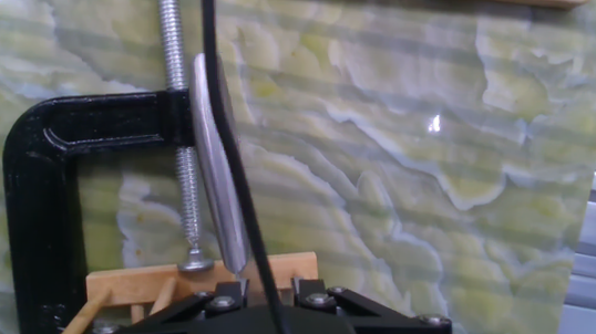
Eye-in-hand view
camera-to-spot at pixel <380, 127> distance: 35.9 cm
depth of the black C-clamp @ <44, 199>: 32.5 cm
the rack @ <144, 281> range from camera: 33.7 cm
true distance the rack @ <144, 281> to the black C-clamp @ <44, 199>: 8.5 cm
depth reading for the spot at pixel <311, 191>: 35.8 cm
sensor-to-spot at pixel <349, 265> distance: 36.5 cm
the spot at pixel <439, 306> distance from lens: 37.3 cm
direct distance the spot at pixel <311, 191>–the spot at pixel <401, 107>: 8.8 cm
